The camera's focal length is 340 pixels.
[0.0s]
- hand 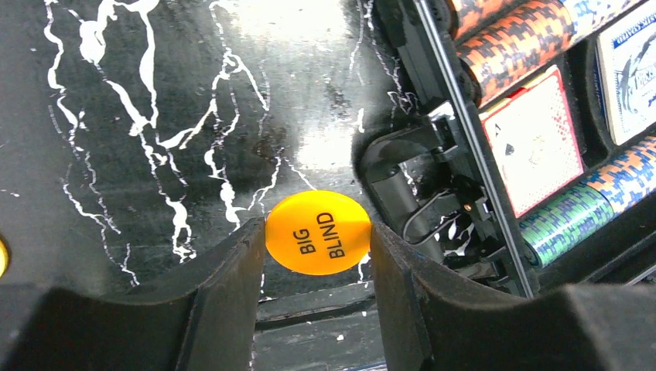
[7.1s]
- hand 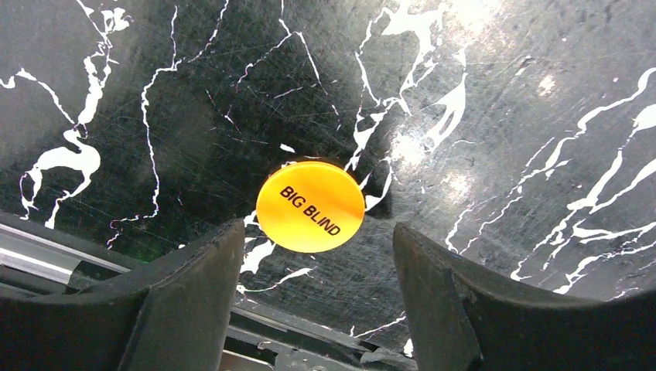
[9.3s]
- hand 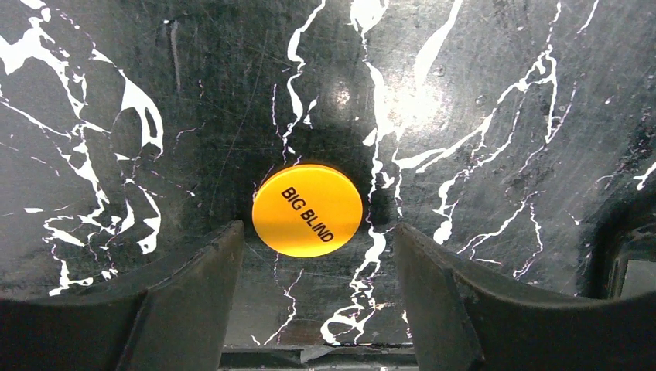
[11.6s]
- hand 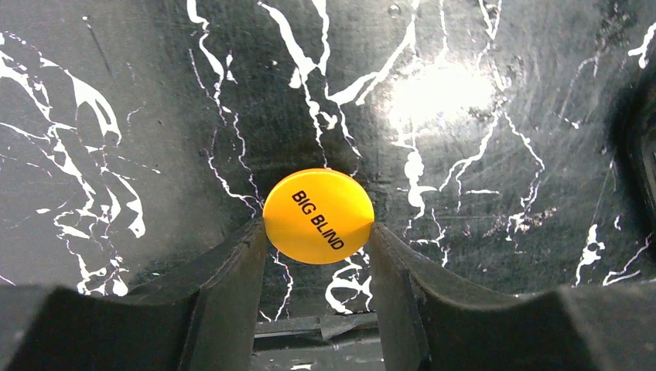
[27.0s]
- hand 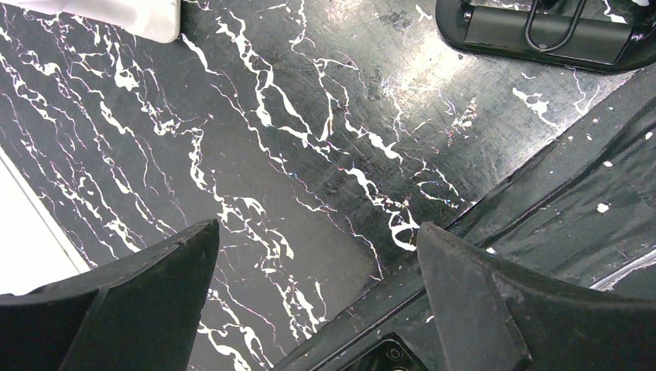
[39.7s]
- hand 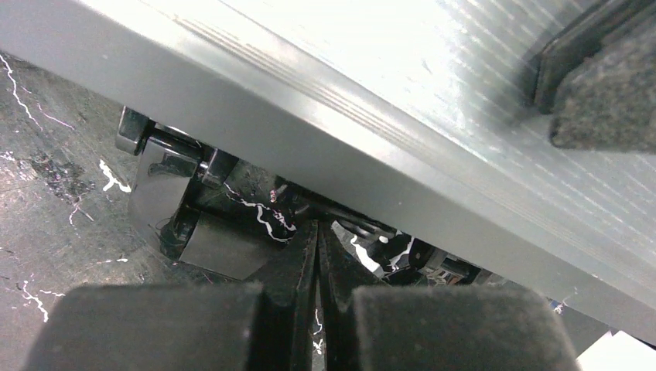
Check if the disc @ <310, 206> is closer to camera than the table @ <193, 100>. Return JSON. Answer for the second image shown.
{"result": false}
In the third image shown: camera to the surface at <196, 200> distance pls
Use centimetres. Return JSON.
{"result_cm": 14}
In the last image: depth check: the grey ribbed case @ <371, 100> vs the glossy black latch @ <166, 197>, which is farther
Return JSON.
{"result": "glossy black latch"}
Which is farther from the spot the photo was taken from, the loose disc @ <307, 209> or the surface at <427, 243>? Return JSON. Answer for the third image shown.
{"result": "loose disc @ <307, 209>"}
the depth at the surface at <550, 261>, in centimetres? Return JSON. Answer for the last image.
{"result_cm": 8}
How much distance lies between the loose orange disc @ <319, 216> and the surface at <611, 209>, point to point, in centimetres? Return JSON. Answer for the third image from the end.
{"result_cm": 15}
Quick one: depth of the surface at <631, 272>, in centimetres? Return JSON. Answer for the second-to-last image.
{"result_cm": 22}
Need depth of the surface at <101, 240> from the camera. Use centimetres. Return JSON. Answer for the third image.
{"result_cm": 15}
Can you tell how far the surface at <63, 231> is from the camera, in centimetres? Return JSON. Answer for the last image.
{"result_cm": 14}
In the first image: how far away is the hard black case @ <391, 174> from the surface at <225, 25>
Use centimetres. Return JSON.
{"result_cm": 14}
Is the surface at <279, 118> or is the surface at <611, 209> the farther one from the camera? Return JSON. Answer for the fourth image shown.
{"result": "surface at <611, 209>"}
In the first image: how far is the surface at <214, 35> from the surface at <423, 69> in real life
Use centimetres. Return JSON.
{"result_cm": 12}
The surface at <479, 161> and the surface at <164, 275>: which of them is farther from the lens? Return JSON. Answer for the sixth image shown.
{"result": "surface at <164, 275>"}
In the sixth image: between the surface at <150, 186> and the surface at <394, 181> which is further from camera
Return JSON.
{"result": "surface at <150, 186>"}
